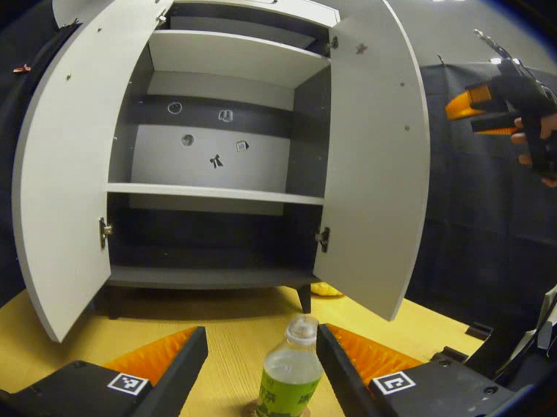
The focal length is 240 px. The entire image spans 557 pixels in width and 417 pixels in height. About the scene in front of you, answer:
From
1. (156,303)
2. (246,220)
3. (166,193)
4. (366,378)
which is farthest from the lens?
(246,220)

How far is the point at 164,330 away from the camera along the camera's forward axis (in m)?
0.399

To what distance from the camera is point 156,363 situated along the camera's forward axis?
0.265 feet

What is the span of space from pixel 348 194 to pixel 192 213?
17.76 inches

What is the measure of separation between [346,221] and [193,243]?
464 mm

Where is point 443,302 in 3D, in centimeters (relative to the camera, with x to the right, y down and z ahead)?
(96.0, 58.5, 99.5)

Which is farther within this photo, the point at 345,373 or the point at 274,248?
the point at 274,248

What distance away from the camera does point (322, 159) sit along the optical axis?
584mm

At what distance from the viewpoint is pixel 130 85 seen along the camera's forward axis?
40.8 centimetres

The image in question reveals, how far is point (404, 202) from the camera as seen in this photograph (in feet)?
1.087

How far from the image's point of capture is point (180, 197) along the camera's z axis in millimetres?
650

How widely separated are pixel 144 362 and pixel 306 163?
0.652 metres

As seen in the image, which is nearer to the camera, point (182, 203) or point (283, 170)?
point (182, 203)

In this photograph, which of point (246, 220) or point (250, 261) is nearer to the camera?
point (250, 261)

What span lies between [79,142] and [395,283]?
1.738 feet

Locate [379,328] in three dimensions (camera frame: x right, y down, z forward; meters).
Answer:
(0.262, 0.339, 0.483)

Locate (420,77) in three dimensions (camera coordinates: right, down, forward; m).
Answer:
(0.248, -0.257, 0.286)

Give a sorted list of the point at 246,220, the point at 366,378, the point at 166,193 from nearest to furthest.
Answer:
the point at 366,378
the point at 166,193
the point at 246,220

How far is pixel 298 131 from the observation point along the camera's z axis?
729 millimetres

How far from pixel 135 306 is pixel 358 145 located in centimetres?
67.0

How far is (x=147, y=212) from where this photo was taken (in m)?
0.616

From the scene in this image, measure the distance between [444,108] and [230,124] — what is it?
1275 mm

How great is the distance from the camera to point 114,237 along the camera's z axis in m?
0.444
